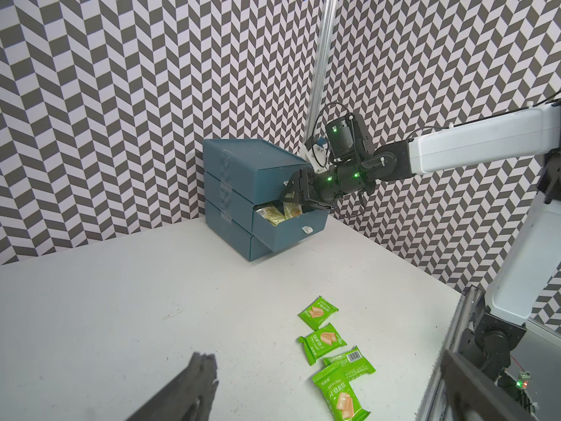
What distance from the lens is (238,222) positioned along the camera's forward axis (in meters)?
0.59

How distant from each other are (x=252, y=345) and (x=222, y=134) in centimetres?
53.5

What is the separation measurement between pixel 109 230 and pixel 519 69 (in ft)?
3.34

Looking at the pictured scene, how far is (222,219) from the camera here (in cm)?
64.6

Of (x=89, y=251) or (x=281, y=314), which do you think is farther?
(x=89, y=251)

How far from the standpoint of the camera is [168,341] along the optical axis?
409 mm

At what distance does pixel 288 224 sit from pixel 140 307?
315mm

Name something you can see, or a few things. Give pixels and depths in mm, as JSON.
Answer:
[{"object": "blue three-level drawer", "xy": [243, 171], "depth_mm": 531}]

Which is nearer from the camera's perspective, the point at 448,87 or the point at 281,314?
the point at 281,314

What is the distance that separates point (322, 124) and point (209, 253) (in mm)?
612

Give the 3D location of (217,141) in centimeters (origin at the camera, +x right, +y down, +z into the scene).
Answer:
(-14.7, -15.5, 61.4)

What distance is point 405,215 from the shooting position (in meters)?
0.74

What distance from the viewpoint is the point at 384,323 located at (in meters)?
0.48

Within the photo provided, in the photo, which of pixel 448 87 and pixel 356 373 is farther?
pixel 448 87

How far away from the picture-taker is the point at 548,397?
0.36m

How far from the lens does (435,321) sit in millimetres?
498

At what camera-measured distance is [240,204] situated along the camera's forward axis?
57.1 cm

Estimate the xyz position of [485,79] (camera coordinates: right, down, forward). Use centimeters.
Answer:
(51.0, -30.8, 53.6)
